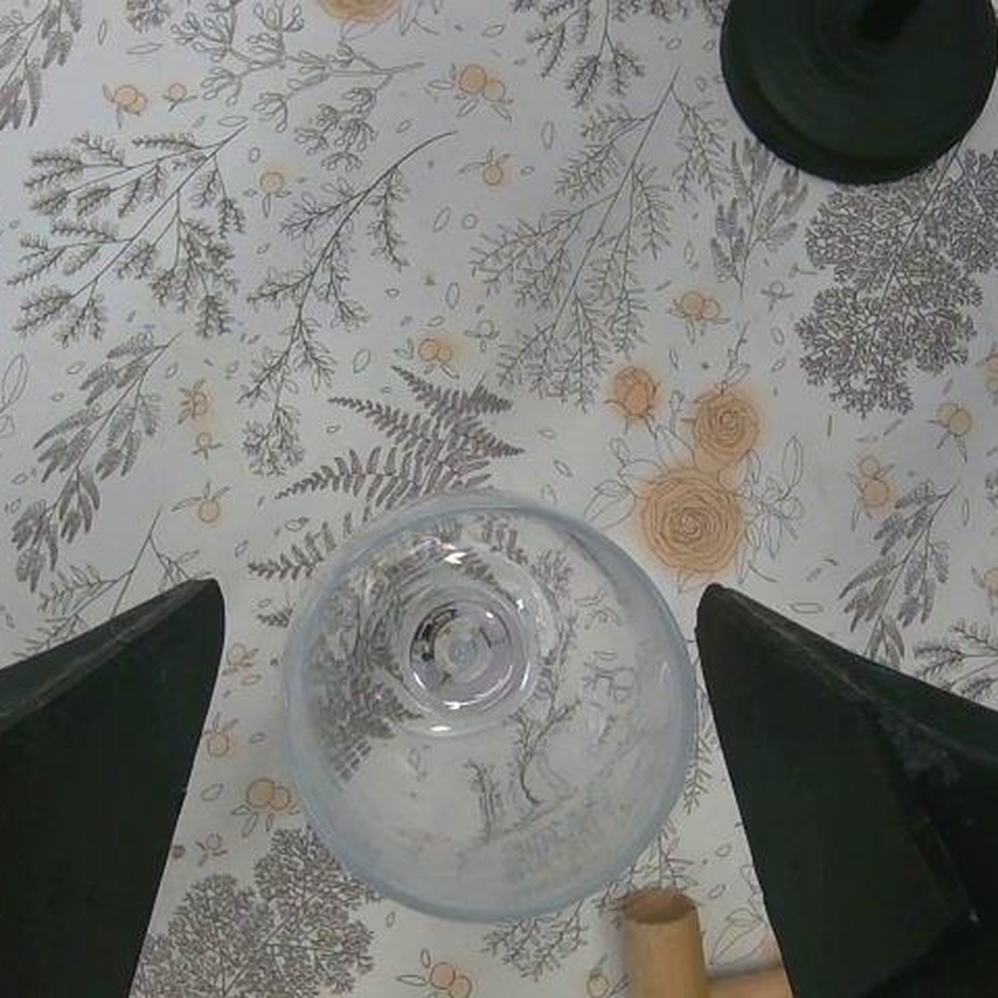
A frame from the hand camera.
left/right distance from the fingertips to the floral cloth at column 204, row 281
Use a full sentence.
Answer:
The lateral shift required before the jaws line up with the floral cloth at column 204, row 281 is 10.4 centimeters to the left.
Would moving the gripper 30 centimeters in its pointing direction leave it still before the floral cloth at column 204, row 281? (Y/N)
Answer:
N
